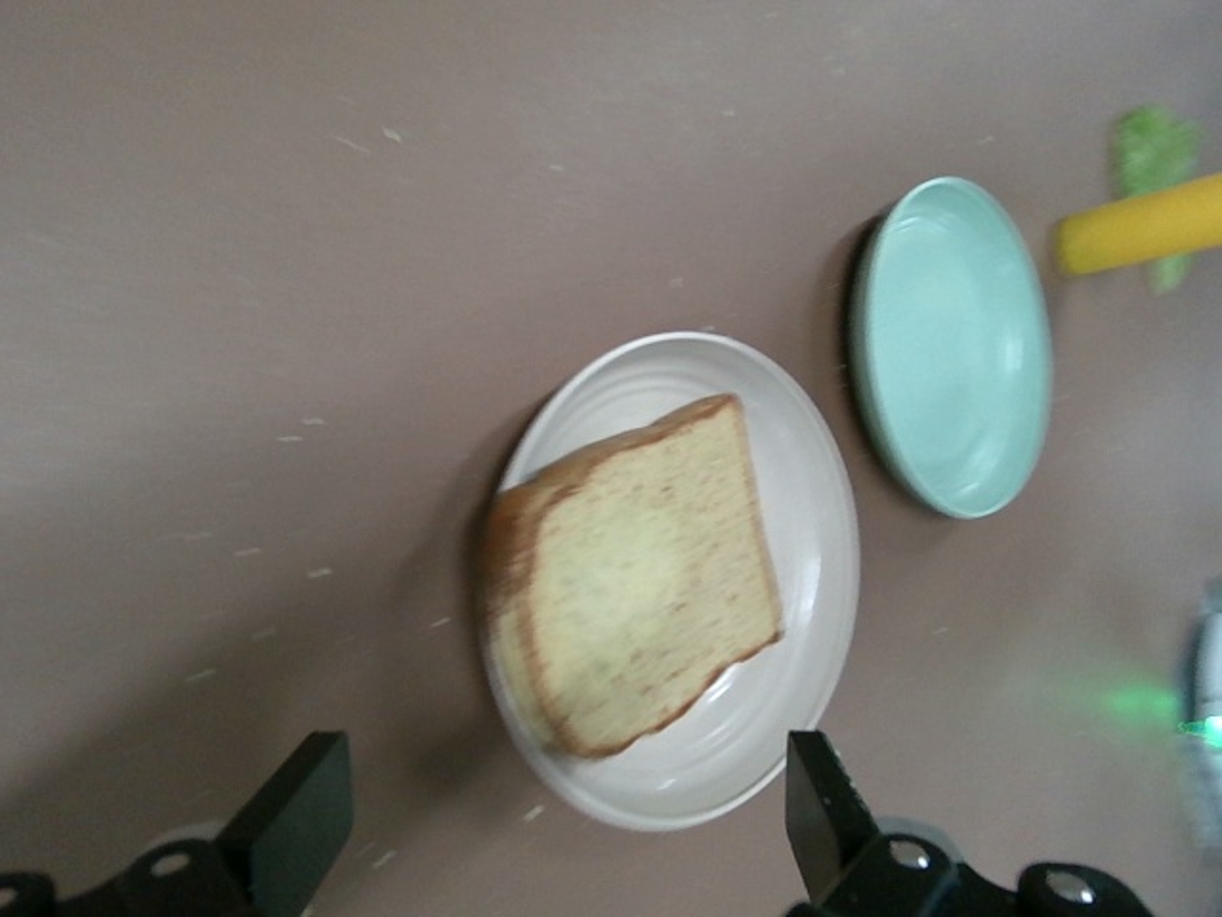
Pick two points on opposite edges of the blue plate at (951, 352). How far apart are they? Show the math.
True size ≈ 19.8 cm
Edges: (935, 180), (966, 517)
Apparent size = √((966 - 935)² + (517 - 180)²) = 338 px
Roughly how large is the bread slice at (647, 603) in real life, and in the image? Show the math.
True size ≈ 10.9 cm
Edges: (584, 449), (689, 705)
Apparent size = √((689 - 584)² + (705 - 449)²) = 277 px
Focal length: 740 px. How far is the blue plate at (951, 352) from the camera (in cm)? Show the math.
Depth = focal length × true size / apparent size = 740 × 19.8 / 338 = 43.3 cm
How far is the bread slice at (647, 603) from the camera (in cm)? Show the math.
Depth = focal length × true size / apparent size = 740 × 10.9 / 277 = 29.1 cm
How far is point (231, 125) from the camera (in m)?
0.231
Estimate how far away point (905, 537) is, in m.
0.439
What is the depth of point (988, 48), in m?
0.515
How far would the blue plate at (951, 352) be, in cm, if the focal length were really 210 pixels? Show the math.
Depth = focal length × true size / apparent size = 210 × 19.8 / 338 = 12.3 cm
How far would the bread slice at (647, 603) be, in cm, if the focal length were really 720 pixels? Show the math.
Depth = focal length × true size / apparent size = 720 × 10.9 / 277 = 28.3 cm
